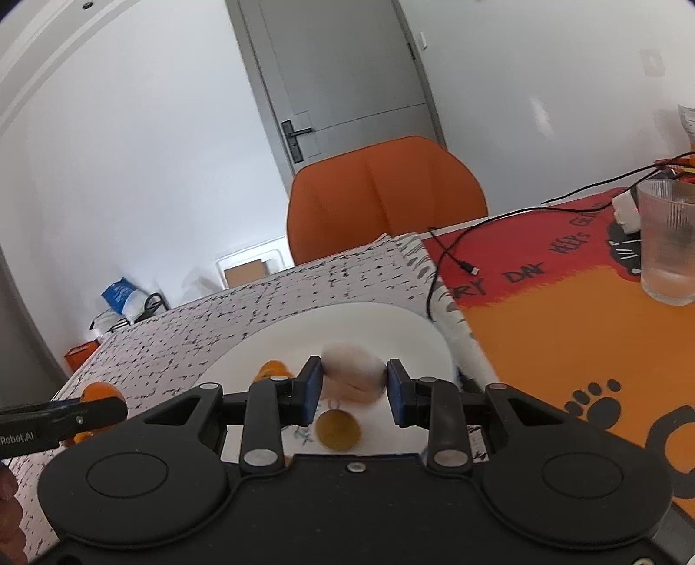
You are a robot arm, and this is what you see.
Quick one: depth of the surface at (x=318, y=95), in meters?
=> 1.44 m
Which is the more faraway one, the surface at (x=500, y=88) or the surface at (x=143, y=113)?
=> the surface at (x=143, y=113)
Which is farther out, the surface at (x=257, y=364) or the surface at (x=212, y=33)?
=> the surface at (x=212, y=33)
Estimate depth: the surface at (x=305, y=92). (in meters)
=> 1.43 m
